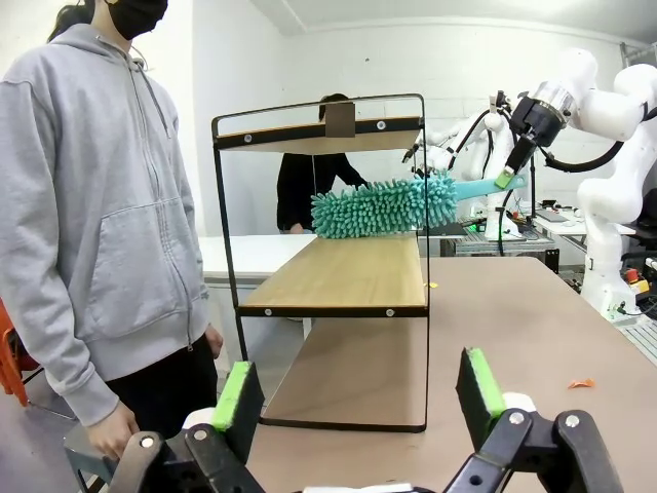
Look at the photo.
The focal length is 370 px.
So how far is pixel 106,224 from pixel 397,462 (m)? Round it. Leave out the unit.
0.50
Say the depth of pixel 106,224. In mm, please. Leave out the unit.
484
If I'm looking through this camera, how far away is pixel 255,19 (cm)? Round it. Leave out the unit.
272
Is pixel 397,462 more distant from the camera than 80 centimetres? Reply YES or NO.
NO
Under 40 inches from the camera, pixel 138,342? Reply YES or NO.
YES
